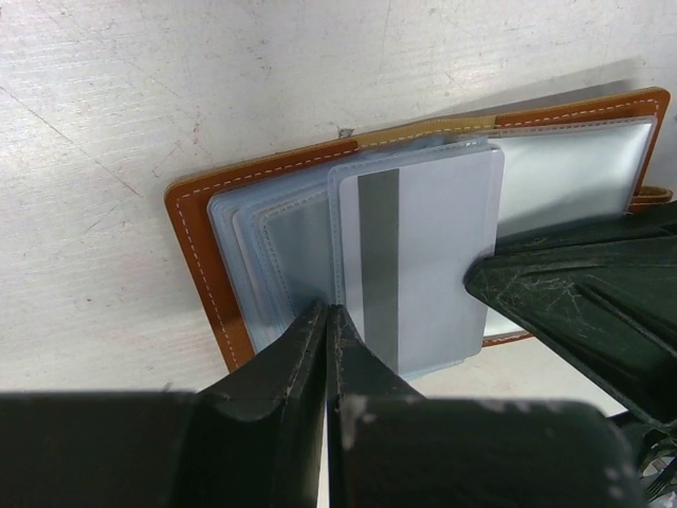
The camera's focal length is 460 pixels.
> For someone facing the lens head-on, which arm, left or right, would have to reach across their body to touch the card holder near x=203, y=243?
left
> If this image were split down the middle into two tiles, which tile would hold the part of the card holder near x=203, y=243, right or left?
left
